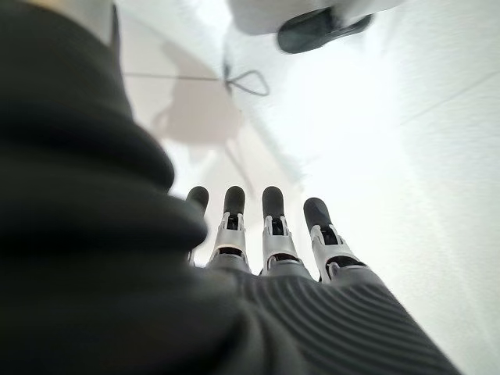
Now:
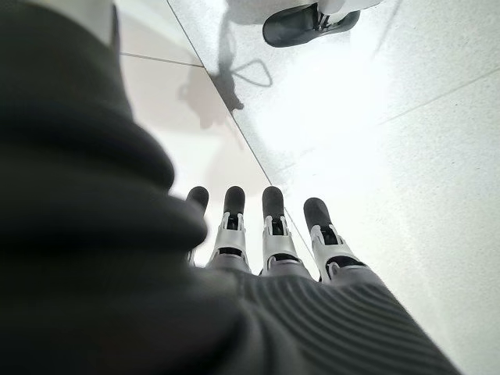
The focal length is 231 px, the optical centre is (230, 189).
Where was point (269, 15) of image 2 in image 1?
[282, 23]
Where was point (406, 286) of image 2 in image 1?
[444, 289]
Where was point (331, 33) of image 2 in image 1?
[344, 35]
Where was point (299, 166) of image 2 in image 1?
[321, 172]
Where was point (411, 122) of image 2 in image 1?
[437, 118]
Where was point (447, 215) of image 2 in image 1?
[482, 211]
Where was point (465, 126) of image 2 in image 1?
[493, 119]
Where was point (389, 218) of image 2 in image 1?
[421, 219]
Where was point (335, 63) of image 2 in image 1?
[352, 65]
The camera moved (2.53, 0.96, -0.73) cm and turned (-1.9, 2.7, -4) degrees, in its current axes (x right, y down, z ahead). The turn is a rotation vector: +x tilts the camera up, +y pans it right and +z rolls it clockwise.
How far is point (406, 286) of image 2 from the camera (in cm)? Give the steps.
Match in image 1: (444, 289)
Lens distortion: small
With the camera's turn undone = (444, 289) rotated by (1.9, -2.7, 4) degrees = (415, 290)
Disparity in x = 415 - 406 = 9 px, too small to triangulate
Depth ~ 63.3 cm
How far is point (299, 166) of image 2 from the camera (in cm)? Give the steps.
Match in image 1: (321, 172)
Lens distortion: small
With the camera's turn undone = (321, 172) rotated by (1.9, -2.7, 4) degrees = (310, 171)
Disparity in x = 310 - 299 = 11 px
Pixels from centre = 310 - 230 = 80 px
Depth = (focal length * move right - pixels from centre * move ahead) / disparity = (231 * 2.53 - 80 * (-0.73)) / 11 = (584.43 - (-58.4)) / 11 = 642.83 / 11 = 58.4 cm
